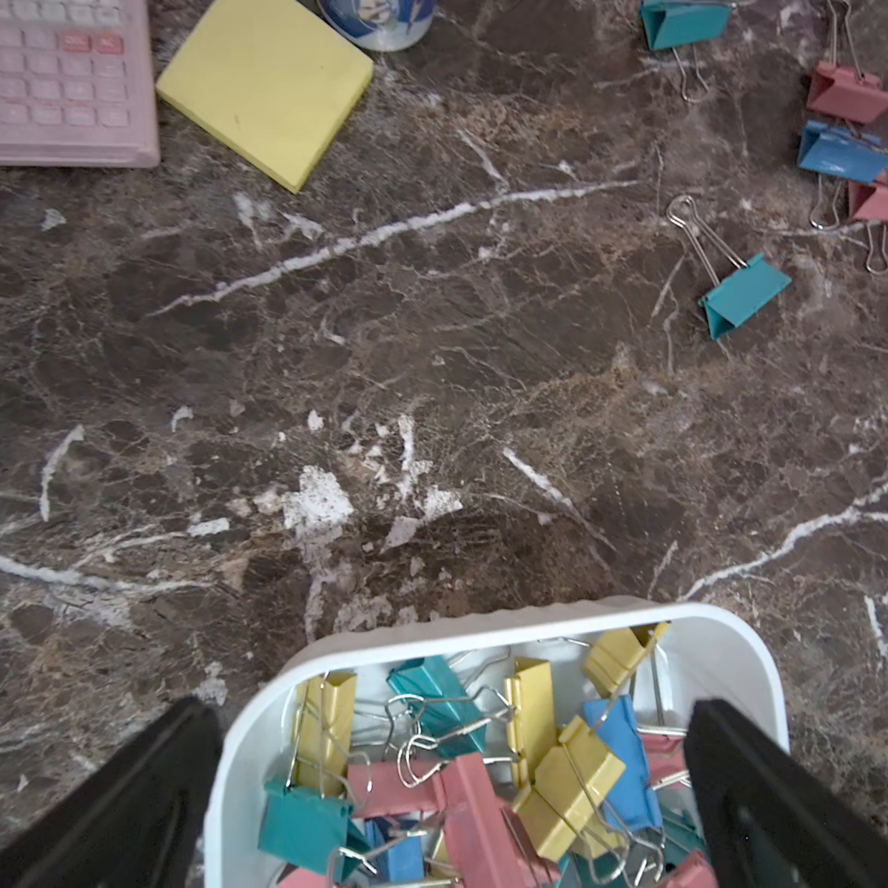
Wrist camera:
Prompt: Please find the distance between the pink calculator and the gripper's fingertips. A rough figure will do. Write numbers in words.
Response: Two hundred ninety-eight millimetres.

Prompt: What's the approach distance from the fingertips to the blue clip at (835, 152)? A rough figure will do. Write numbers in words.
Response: Two hundred ninety-four millimetres.

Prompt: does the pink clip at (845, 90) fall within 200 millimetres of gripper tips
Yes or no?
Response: No.

